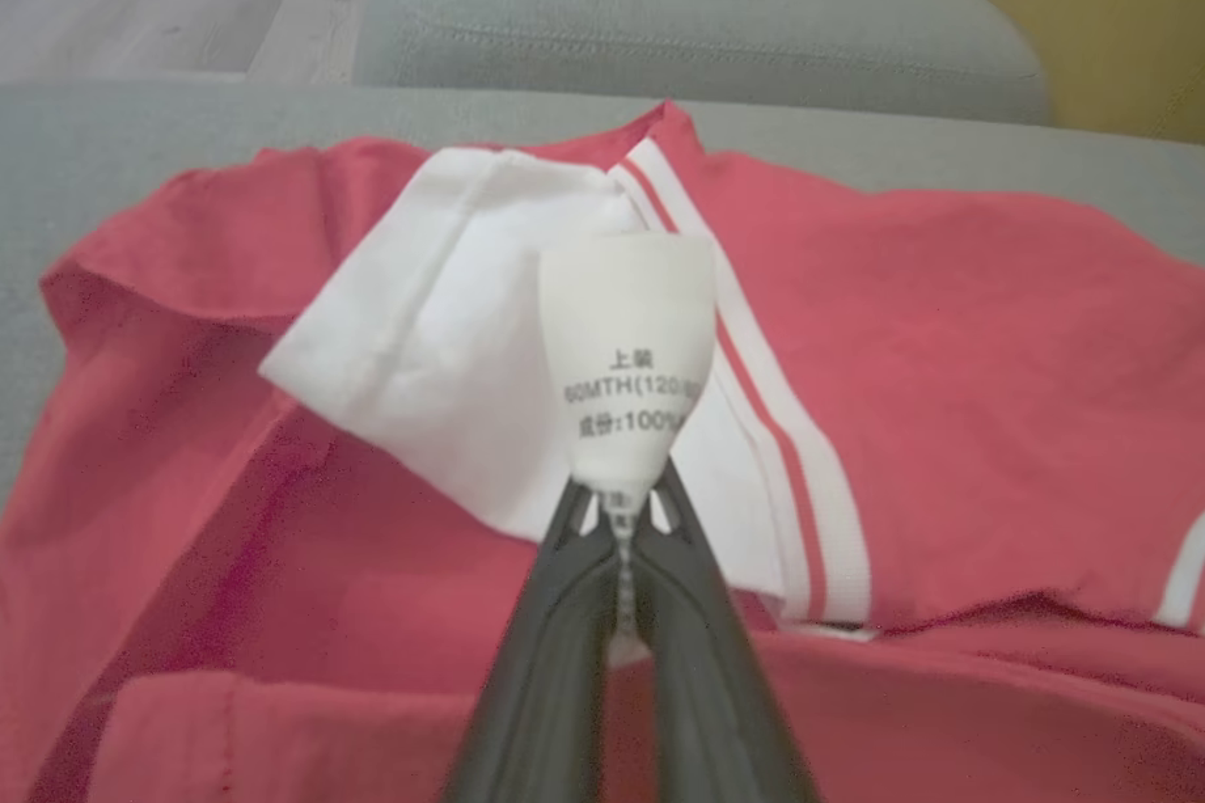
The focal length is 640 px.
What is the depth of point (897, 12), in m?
0.489
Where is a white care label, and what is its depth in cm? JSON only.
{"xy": [624, 283], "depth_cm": 8.6}
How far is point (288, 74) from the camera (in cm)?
98.9
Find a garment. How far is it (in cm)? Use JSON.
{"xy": [1107, 486], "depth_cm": 14.6}
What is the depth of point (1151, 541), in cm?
13.7
